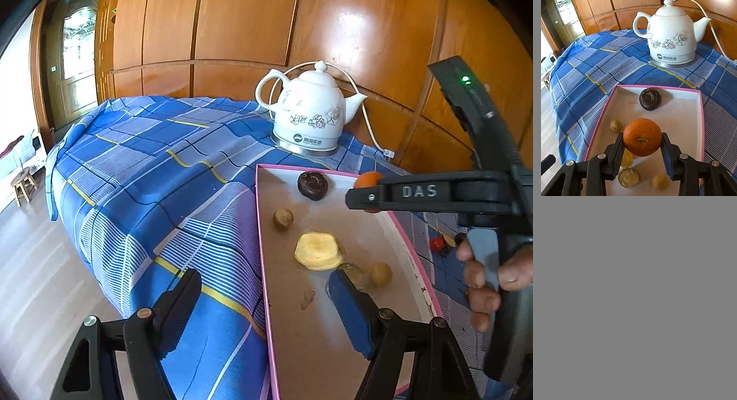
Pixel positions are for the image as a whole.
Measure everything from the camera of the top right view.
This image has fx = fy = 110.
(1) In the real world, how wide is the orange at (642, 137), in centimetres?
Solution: 3.9
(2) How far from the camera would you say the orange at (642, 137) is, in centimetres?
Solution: 10.1
